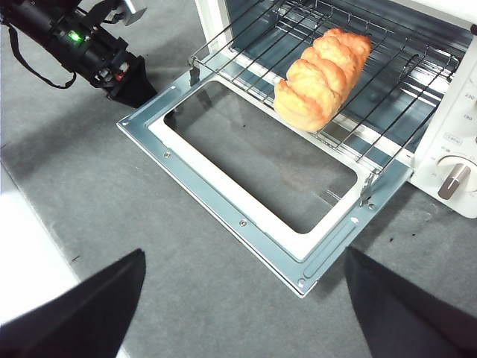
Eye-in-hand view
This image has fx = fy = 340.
The distance separating the bread seen at (322, 77) from the fingertips is 0.216 m.
The forward offset of the oven from the gripper's fingertips along the gripper's axis is 0.238 m.
Measured left/right from the fingertips, the oven sits 0.057 m to the right.
